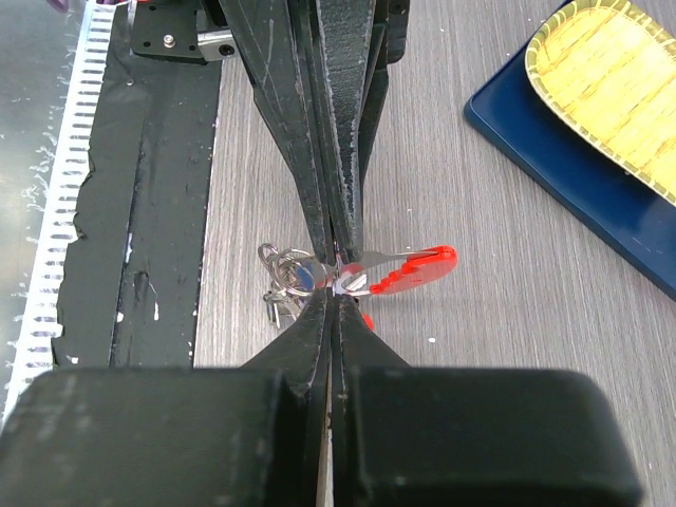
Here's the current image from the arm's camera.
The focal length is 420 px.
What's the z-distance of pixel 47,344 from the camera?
305 millimetres
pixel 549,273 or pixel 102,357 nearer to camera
pixel 102,357
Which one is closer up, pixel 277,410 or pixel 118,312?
pixel 277,410
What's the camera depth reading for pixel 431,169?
379 millimetres
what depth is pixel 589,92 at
409 millimetres
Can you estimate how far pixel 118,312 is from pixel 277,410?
323 millimetres
